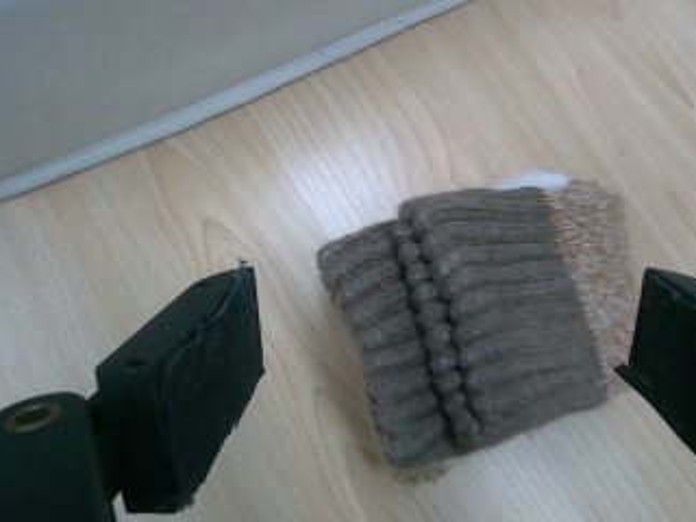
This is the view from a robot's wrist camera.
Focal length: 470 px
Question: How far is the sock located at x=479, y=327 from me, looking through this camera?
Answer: 14.7cm

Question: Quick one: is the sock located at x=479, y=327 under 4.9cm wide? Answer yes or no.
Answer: No

